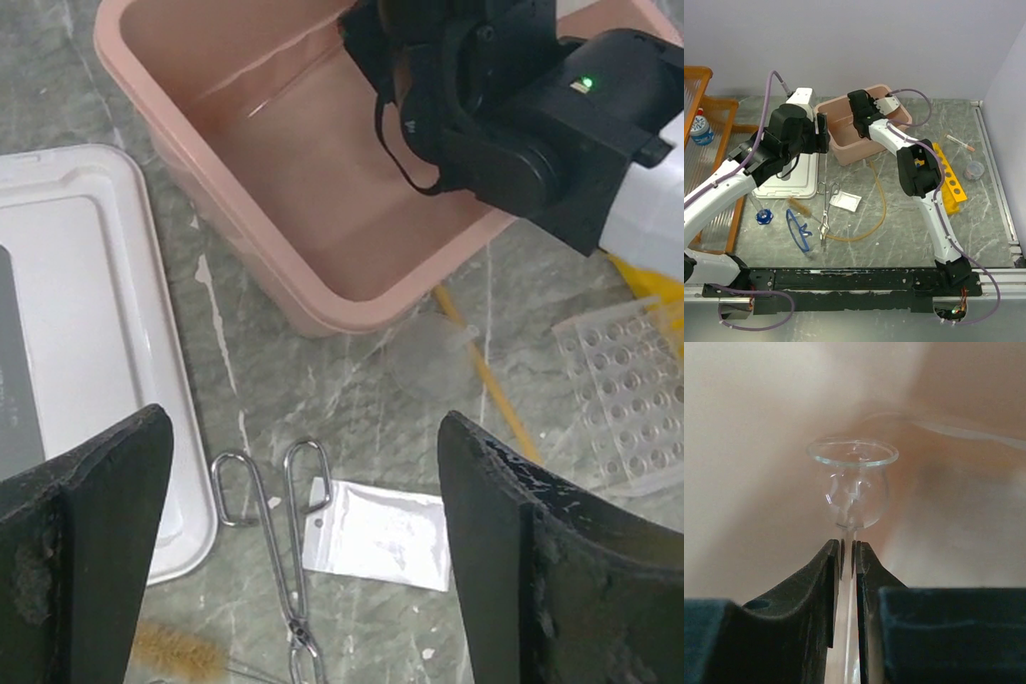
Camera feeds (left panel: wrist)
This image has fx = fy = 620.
Q: How far should you strafe to line up with the white lid @ x=83, y=358?
A: To be in line with the white lid @ x=83, y=358, the fingertips should slide 150 mm left.
Q: What distance is the white packet @ x=386, y=531 from the robot's fingertips?
A: Measured from the fingertips, the white packet @ x=386, y=531 is 280 mm away.
Q: what's the forward distance to the white lid @ x=83, y=358 from the fingertips along the approach axis
A: In the gripper's forward direction, the gap from the tips to the white lid @ x=83, y=358 measures 156 mm.
